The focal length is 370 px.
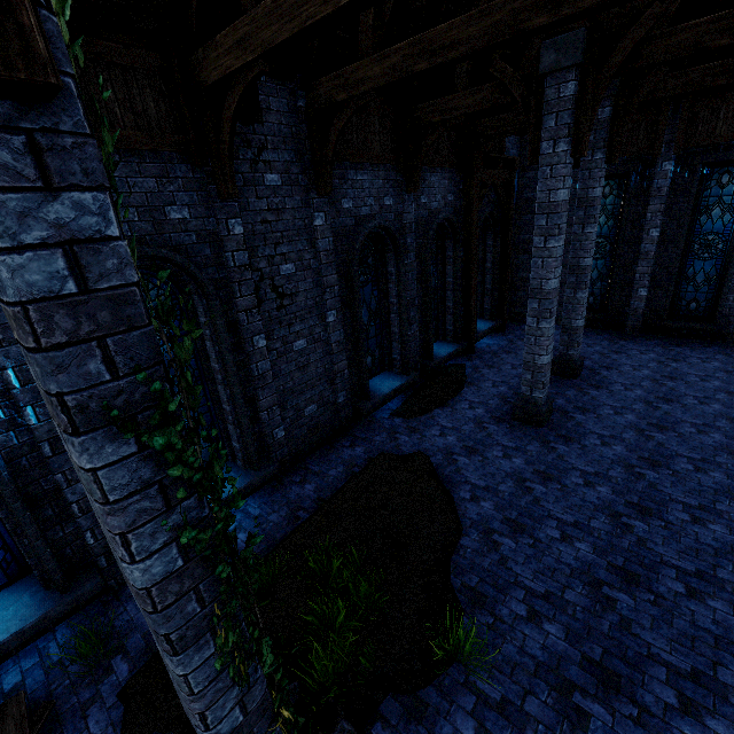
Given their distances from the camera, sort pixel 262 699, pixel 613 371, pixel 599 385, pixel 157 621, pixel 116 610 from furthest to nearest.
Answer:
pixel 613 371
pixel 599 385
pixel 116 610
pixel 262 699
pixel 157 621

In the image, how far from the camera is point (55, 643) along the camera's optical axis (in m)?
4.86

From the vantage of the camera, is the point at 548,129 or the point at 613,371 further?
the point at 613,371

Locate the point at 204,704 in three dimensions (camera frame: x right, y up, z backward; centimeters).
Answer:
(-108, -225, -245)

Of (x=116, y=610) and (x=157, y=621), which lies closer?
(x=157, y=621)

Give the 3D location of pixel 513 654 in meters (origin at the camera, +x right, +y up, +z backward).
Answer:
(1.71, -3.35, -4.28)

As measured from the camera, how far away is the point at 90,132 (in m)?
1.50

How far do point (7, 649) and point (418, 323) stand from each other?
9.71m

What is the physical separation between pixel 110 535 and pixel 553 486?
22.6ft

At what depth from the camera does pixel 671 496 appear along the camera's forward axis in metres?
6.27

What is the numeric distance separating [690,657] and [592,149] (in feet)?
31.6

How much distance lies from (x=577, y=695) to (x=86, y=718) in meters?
5.35

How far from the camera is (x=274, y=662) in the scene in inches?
107

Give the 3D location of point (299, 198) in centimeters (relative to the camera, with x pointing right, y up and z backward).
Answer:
(-124, 311, -680)

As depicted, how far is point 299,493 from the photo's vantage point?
281 inches

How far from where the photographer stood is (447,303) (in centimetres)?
1195

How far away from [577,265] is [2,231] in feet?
35.9

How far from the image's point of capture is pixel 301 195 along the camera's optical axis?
680cm

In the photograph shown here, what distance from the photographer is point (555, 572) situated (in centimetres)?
517

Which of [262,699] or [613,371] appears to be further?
[613,371]

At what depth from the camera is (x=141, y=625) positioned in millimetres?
4984

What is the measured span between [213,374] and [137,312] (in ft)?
16.5

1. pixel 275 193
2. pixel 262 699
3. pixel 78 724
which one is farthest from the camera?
pixel 275 193
